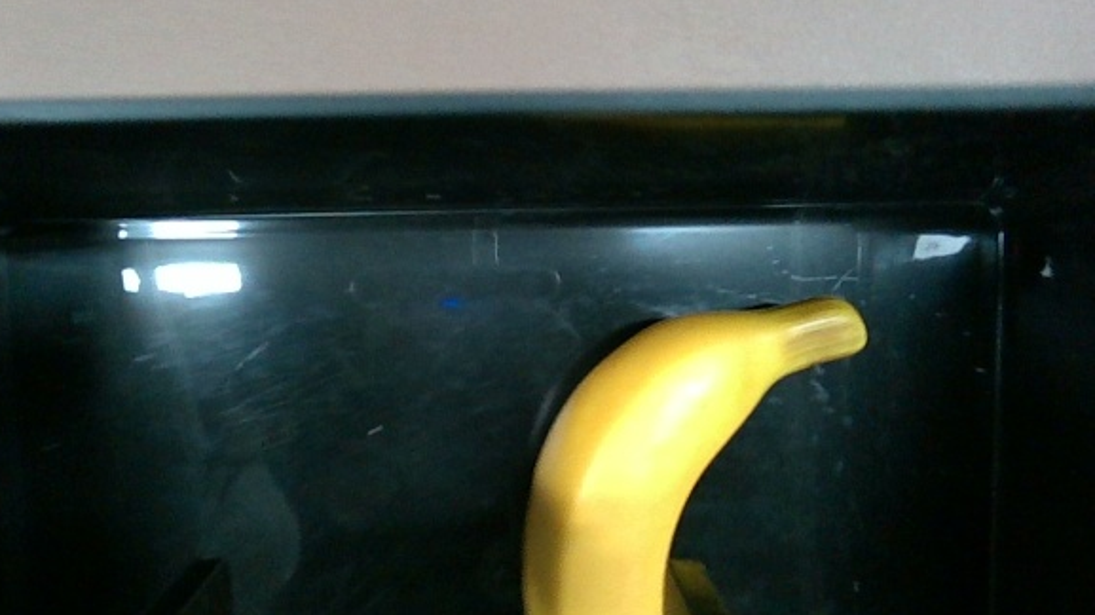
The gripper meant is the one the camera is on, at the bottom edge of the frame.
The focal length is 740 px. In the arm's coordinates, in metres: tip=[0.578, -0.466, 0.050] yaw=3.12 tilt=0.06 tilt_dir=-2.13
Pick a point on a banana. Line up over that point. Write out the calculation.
Banana: pixel (642, 428)
Where the gripper would land: (454, 524)
Offset right in the picture ~ 0.048 m
Offset up in the picture ~ 0.035 m
Picture right, in the arm's axes = (cos(yaw), sin(yaw)) = (cos(3.12), sin(3.12)) = (-1.000, 0.022)
Picture up, in the arm's axes = (-sin(yaw), cos(yaw)) = (-0.022, -1.000)
Move = offset right * picture right + offset up * picture up = 0.048 * (-1.000, 0.022) + 0.035 * (-0.022, -1.000) = (-0.049, -0.034) m
Target = tip + move = (0.578, -0.466) + (-0.049, -0.034) = (0.529, -0.500) m
Distance to move = sqrt((-0.049)**2 + (-0.034)**2) = 0.060 m
Lined up before the move (within 0.02 m)? 0.060 >= 0.02, so no
